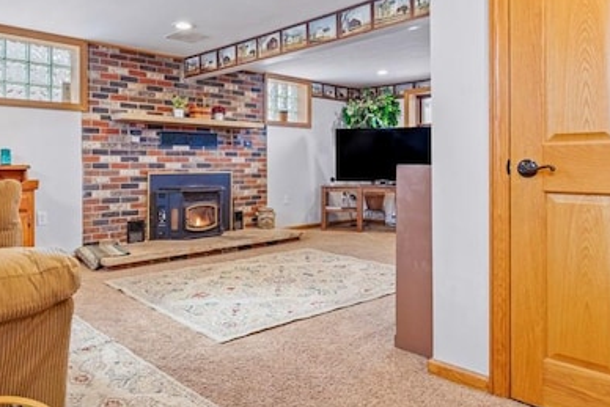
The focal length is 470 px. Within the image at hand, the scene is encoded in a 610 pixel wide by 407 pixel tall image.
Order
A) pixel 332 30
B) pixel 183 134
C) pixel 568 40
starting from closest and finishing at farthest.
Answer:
pixel 568 40, pixel 332 30, pixel 183 134

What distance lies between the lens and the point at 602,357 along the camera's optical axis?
1.83 metres

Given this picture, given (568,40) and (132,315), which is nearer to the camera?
(568,40)

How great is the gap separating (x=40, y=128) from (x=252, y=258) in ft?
8.02

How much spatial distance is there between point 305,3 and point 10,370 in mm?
3284

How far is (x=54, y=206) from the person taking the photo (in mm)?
4416

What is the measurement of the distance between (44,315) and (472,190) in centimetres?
169

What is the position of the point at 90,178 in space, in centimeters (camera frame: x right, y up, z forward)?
(-227, 26, 469)

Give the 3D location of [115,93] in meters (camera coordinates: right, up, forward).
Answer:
(-2.06, 1.19, 4.80)

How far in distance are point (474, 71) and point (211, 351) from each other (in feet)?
5.90

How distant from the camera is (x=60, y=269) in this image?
119cm

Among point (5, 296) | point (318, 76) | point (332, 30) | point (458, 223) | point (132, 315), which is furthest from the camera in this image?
point (318, 76)

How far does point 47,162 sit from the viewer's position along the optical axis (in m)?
4.33

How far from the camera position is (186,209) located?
5.37 m

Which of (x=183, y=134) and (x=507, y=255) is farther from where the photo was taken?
(x=183, y=134)

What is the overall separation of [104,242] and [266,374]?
3.31m

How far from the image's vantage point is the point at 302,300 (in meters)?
3.31

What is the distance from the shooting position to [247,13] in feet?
12.6

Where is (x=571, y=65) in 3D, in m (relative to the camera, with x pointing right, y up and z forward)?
(0.96, 0.51, 1.82)

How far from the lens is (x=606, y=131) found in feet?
5.83

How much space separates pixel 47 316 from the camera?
3.98ft

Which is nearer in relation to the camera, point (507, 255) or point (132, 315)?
point (507, 255)

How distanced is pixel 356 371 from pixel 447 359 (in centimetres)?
40
